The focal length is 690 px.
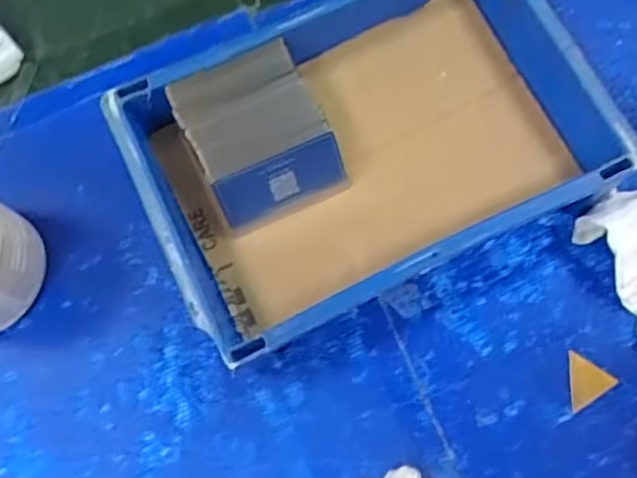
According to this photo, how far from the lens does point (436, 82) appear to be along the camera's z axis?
51.3cm

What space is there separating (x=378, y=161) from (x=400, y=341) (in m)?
0.131

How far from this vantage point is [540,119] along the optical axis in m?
0.501

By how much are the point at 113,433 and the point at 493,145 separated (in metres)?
0.335

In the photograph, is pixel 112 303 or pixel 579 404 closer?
pixel 579 404

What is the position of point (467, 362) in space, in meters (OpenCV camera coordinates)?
(0.103, 0.085, 0.475)

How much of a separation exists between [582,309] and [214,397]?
0.264m

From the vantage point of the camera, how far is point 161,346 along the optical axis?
1.621 feet

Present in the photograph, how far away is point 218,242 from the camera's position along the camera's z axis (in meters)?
0.493

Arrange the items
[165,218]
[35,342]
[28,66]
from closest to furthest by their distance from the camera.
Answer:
[165,218] < [35,342] < [28,66]

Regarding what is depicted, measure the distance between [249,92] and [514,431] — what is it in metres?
0.291

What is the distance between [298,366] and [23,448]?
0.639 ft

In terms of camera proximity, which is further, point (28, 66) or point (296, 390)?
point (28, 66)

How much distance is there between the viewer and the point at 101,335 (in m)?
0.497

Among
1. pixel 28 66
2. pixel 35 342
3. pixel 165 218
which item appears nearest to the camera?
pixel 165 218

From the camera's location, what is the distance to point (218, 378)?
0.486m

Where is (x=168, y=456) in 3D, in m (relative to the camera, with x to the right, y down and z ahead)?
(-0.101, 0.147, 0.472)

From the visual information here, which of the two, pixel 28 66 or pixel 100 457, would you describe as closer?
pixel 100 457

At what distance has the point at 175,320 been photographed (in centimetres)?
49.8

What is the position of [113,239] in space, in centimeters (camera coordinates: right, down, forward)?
(-15.4, 0.0, 52.4)

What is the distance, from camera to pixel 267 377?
484mm

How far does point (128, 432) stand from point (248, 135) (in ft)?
0.716

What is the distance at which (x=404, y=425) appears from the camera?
1.536 ft
